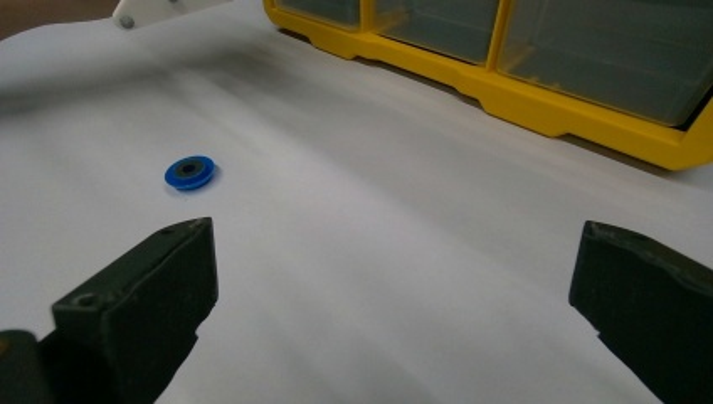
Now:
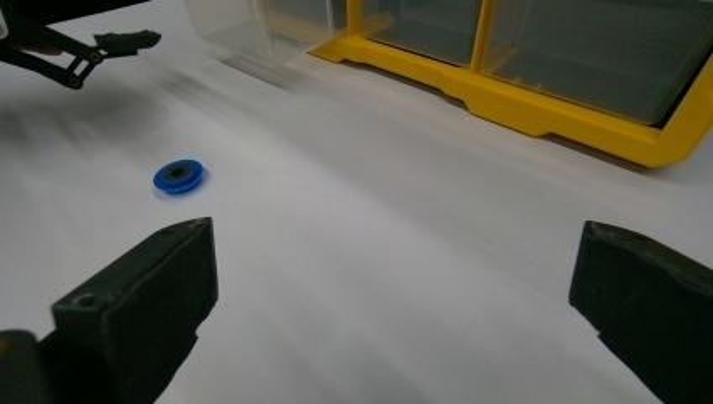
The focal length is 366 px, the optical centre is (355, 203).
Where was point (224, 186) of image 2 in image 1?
[235, 183]
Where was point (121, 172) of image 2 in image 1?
[133, 168]
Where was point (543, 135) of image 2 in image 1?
[561, 136]
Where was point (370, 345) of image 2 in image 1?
[383, 349]
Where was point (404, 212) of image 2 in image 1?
[417, 213]
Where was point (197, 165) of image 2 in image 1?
[209, 162]
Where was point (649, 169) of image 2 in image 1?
[672, 172]
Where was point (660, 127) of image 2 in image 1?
[683, 128]
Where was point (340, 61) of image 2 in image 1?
[352, 58]
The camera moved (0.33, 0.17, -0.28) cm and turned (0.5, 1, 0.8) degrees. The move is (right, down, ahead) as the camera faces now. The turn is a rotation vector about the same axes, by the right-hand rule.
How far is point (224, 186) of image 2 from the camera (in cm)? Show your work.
Match in image 1: (235, 183)
Lens distortion: small
With the camera's turn undone = (235, 183) rotated by (-0.5, -1, -0.8) degrees = (228, 188)
Parallax in x = 228 - 224 = 4 px, too small to triangulate
Estimated depth ~ 22.3 cm
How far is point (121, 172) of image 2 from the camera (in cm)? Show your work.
Match in image 1: (133, 168)
Lens distortion: small
With the camera's turn undone = (133, 168) rotated by (-0.5, -1, -0.8) degrees = (124, 174)
Parallax in x = 124 - 121 = 3 px, too small to triangulate
Estimated depth ~ 23.6 cm
